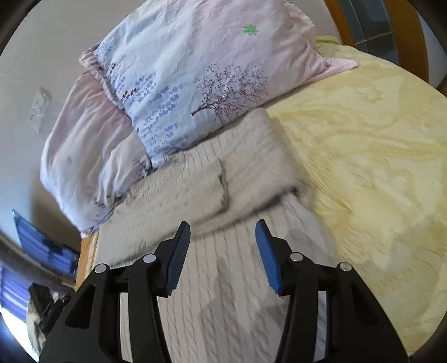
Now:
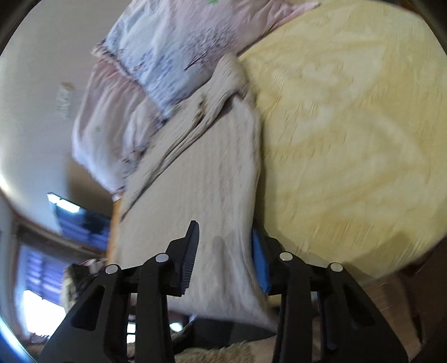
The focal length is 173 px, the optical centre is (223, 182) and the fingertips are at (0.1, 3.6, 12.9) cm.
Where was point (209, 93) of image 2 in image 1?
[230, 160]
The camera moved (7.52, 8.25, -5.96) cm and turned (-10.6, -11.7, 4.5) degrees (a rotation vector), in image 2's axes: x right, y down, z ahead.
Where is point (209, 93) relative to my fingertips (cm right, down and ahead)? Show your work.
Match in image 1: (230, 160)
Lens distortion: large, but it mostly cancels out here
Without the rotation = (230, 160) rotated by (10.6, 11.7, -4.5) degrees = (264, 123)
Parallax in x = 264 − 209 = 55 px
Pixels from centre = 264 − 223 = 41 px
Depth = (focal length × move right − pixels from centre × move ahead) ÷ parallax = (173 × 7.52 − 41 × (-5.96)) ÷ 55 = (1300.96 − (-244.36)) ÷ 55 = 1545.32 ÷ 55 = 28.1 cm
Right of the camera ≈ -2.6 cm
Down from the camera ≈ -16.0 cm
Offset = (right, down, depth) − fingertips = (-2.6, -16.0, 28.1) − (0.1, 3.6, 12.9) = (-2.7, -19.6, 15.2) cm
Between the fingers? no
